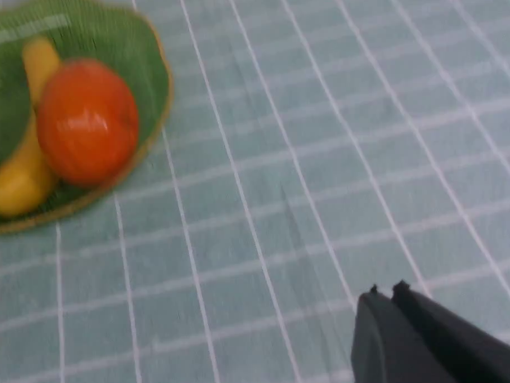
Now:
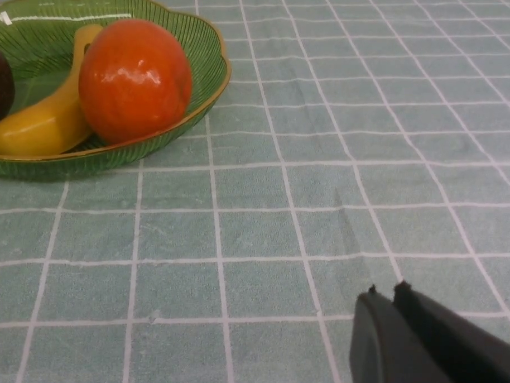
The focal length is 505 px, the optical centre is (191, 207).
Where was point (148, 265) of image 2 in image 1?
[140, 298]
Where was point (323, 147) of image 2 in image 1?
[267, 139]
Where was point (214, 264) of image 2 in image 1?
[192, 284]
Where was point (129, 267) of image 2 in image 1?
[126, 303]
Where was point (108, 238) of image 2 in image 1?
[103, 275]
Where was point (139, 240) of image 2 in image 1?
[129, 274]
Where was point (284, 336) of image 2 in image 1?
[253, 337]
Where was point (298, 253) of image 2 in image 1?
[257, 258]
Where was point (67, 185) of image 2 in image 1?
[58, 228]
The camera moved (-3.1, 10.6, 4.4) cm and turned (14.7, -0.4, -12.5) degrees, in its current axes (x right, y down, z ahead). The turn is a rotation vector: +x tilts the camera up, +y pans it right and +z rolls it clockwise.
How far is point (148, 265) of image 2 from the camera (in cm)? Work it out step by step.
Same point in image 1: (140, 298)
Lens distortion: small
Corrected for the turn = (140, 298) rotated by (-14.7, 0.4, 12.5) degrees = (105, 426)
Parallax in y = 426 - 265 = 161 px
Pixels from centre = 426 - 207 = 219 px
Depth = (focal length * move down - pixels from centre * move ahead) / parallax = (505 * 10.6 - 219 * 4.4) / 161 = (5353 - 963.6) / 161 = 4389.4 / 161 = 27.3 cm
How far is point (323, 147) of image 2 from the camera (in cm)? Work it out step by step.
Same point in image 1: (267, 139)
Lens distortion: small
Corrected for the turn = (267, 139) rotated by (-14.7, 0.4, 12.5) degrees = (270, 287)
Parallax in y = 287 - 147 = 140 px
Pixels from centre = 287 - 207 = 80 px
Depth = (focal length * move down - pixels from centre * move ahead) / parallax = (505 * 10.6 - 80 * 4.4) / 140 = (5353 - 352) / 140 = 5001 / 140 = 35.7 cm
